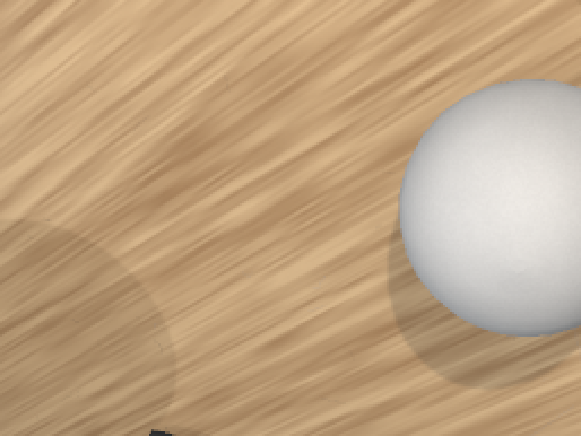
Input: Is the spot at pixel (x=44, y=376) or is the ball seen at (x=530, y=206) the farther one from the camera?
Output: From the camera's viewpoint, the farther of the spot at pixel (x=44, y=376) and the ball seen at (x=530, y=206) is the spot at pixel (x=44, y=376).
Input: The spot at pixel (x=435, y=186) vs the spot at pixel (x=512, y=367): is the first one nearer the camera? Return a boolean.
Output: True
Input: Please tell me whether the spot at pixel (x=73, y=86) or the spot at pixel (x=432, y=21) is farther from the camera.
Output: For the spot at pixel (x=73, y=86) versus the spot at pixel (x=432, y=21), the deeper object is the spot at pixel (x=73, y=86).
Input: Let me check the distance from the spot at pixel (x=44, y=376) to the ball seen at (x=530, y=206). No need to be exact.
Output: The segment joining the spot at pixel (x=44, y=376) and the ball seen at (x=530, y=206) has a length of 22 centimetres.
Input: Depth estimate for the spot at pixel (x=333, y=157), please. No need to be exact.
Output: In camera coordinates, the spot at pixel (x=333, y=157) has a depth of 28 centimetres.
